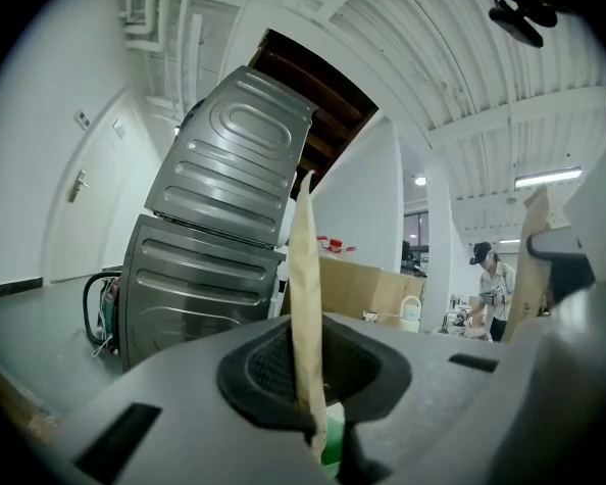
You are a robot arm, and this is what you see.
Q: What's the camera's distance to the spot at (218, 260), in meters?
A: 0.46
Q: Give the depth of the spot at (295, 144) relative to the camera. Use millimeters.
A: 620
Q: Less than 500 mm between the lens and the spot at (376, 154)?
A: Nope
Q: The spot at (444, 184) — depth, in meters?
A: 1.36
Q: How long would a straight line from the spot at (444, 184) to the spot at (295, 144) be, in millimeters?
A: 1886
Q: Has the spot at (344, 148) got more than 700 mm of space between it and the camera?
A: Yep
